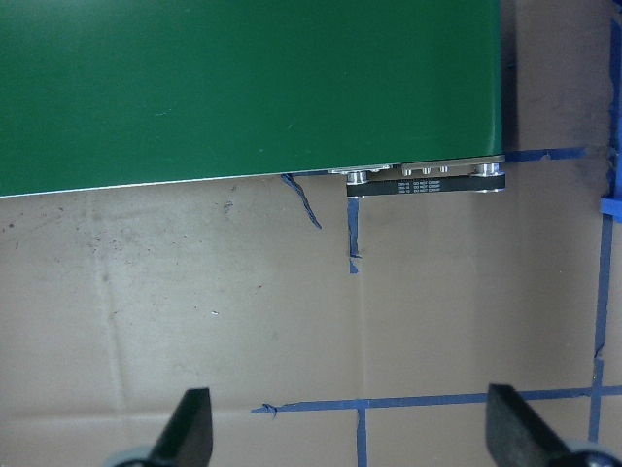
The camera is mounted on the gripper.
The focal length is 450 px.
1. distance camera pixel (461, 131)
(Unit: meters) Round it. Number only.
0.34
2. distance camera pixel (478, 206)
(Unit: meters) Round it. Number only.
0.42
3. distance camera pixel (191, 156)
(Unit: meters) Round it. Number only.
0.35
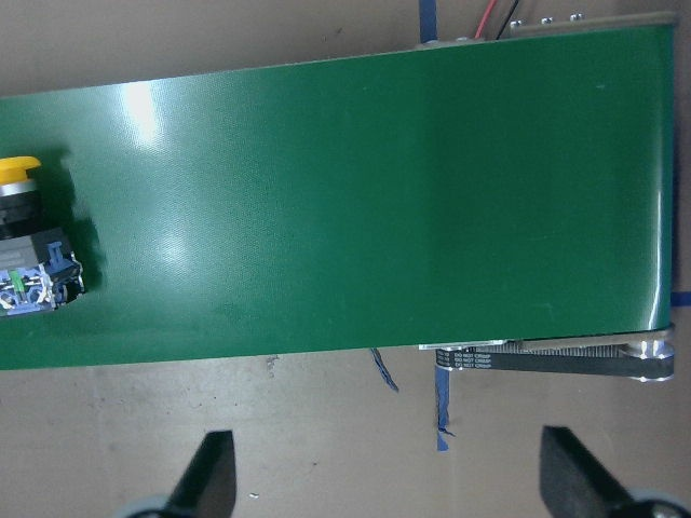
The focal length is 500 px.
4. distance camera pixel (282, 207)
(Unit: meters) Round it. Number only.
0.26
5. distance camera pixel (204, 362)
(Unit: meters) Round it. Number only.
0.36
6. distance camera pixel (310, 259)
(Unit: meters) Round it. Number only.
0.27
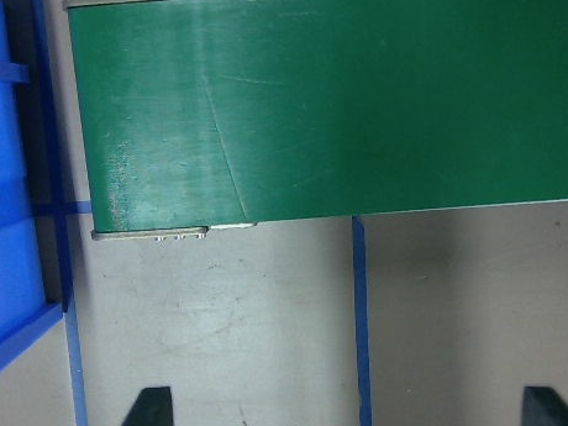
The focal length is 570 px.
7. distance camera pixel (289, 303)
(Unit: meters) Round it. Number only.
0.47
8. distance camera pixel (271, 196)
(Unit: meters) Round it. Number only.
0.39
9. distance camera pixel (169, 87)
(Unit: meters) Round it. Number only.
0.38
